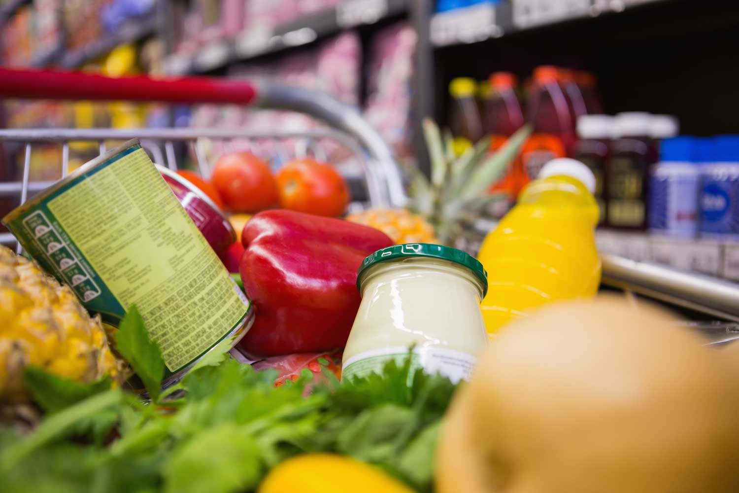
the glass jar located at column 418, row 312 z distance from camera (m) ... 0.416
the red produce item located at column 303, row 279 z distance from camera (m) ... 0.488
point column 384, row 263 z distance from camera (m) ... 0.445
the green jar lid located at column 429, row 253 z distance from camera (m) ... 0.432
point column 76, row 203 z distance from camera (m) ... 0.421
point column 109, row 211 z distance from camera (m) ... 0.428
